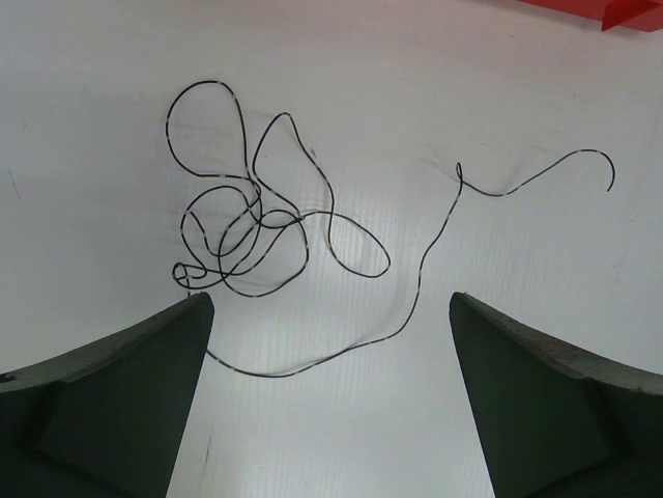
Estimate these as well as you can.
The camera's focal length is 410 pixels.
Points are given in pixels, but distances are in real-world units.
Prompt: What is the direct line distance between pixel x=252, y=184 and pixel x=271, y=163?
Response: Roughly 2.0 cm.

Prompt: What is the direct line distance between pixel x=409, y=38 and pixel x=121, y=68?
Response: Roughly 19.5 cm.

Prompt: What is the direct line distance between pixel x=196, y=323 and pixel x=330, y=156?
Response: Roughly 18.5 cm.

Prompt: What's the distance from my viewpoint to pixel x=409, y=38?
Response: The depth is 29.0 cm.

